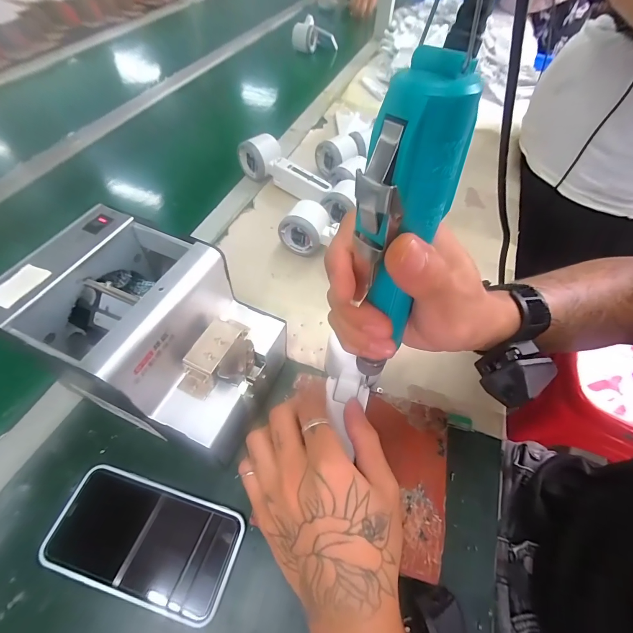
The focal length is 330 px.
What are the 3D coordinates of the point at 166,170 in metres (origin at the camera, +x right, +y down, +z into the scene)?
(-0.579, -0.565, 1.267)

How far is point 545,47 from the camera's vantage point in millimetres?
1222

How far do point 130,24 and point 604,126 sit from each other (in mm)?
1298

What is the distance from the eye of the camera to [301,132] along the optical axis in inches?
25.70

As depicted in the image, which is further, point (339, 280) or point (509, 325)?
point (509, 325)

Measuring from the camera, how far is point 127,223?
268 millimetres

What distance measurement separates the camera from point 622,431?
24.58 inches

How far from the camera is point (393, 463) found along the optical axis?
274 millimetres

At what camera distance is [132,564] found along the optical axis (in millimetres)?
255

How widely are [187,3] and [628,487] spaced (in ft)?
5.13

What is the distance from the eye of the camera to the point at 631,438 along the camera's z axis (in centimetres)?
61.9

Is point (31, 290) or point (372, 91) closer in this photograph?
point (31, 290)

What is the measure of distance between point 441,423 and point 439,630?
0.14 metres

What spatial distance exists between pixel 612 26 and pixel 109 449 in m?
0.80

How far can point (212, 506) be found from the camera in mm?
276

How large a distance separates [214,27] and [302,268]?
142.7 cm

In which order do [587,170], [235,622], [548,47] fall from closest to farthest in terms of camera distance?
[235,622] < [587,170] < [548,47]

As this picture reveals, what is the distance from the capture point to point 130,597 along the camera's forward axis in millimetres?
241

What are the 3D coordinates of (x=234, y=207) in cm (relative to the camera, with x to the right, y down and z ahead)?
(-12.4, -16.6, 49.8)

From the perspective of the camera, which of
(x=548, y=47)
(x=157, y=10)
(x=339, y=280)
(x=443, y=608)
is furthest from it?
(x=548, y=47)

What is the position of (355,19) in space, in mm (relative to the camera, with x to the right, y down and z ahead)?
(140, -1061, 1172)

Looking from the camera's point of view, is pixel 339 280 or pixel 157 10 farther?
pixel 157 10

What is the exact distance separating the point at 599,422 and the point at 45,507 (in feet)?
2.83
